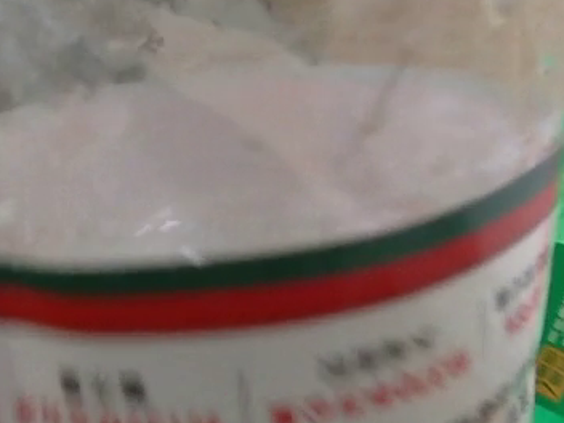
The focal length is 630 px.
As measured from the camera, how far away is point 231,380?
4.6cm

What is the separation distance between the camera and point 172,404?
0.151 feet

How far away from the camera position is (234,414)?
46 millimetres

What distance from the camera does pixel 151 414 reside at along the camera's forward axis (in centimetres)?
4.6
